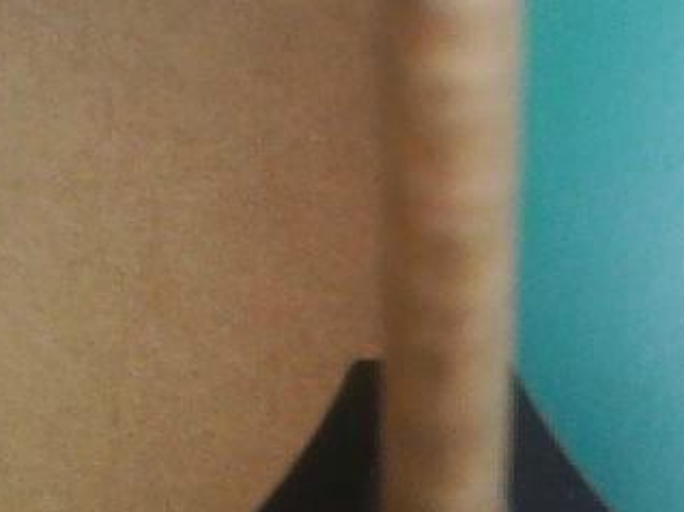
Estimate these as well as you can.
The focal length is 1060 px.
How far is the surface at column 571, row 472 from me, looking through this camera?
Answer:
0.095 meters
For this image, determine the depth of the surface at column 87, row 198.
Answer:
0.157 meters
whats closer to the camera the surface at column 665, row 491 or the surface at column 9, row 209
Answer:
the surface at column 9, row 209
